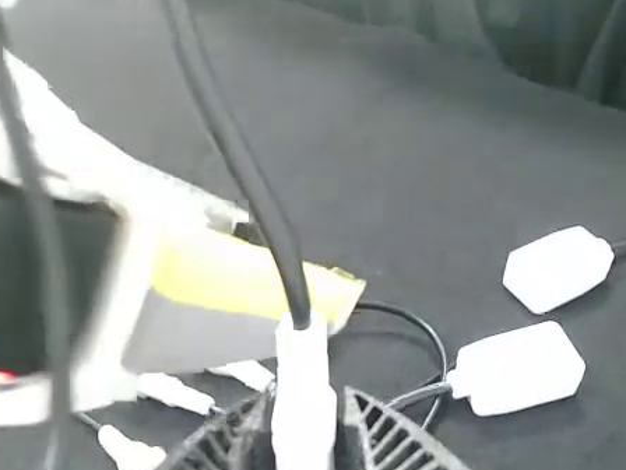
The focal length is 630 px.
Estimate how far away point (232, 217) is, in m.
0.186
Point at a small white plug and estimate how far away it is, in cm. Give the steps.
Location: (507, 372)
Edge pixels: (451, 388), (577, 353)
Size in the image = sqrt((577 - 451)^2 + (388 - 353)^2) = 131 px
Actual size ≈ 5.6 cm
Distance = focal length * actual size / size in the image = 630 * 5.6 / 131 = 26.9 cm
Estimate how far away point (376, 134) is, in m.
0.419
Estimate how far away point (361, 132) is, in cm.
42.2
